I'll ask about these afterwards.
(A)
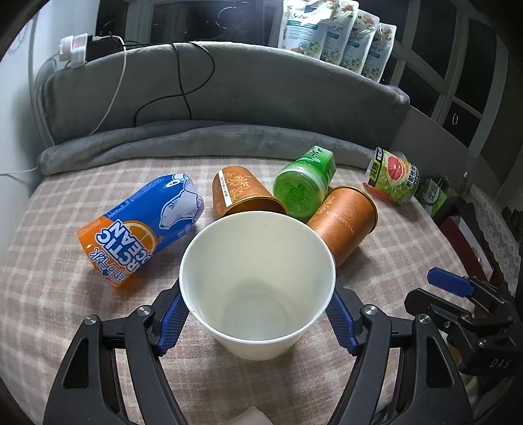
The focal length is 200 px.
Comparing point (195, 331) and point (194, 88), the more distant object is point (194, 88).
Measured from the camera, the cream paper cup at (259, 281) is 146 millimetres away.
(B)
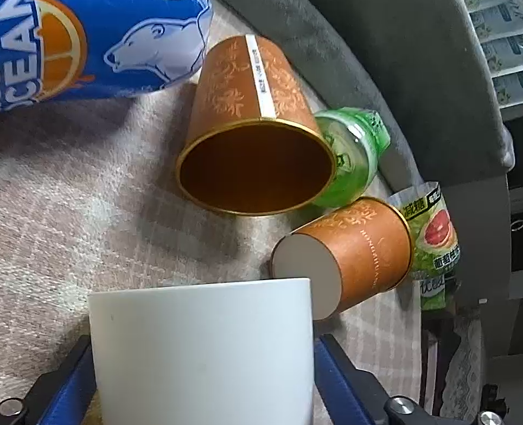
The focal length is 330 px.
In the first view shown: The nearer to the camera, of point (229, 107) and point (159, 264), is point (159, 264).
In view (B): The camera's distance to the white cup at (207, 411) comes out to 67 millimetres.
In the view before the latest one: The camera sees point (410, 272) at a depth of 216 millimetres.
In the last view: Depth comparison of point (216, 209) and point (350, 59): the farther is point (350, 59).
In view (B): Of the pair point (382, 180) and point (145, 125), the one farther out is point (382, 180).
